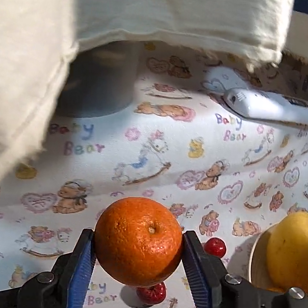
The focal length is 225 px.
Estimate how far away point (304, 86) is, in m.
0.259
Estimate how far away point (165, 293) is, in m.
0.181
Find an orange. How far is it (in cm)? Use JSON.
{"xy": [138, 241], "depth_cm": 10.0}
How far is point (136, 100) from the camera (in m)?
0.180
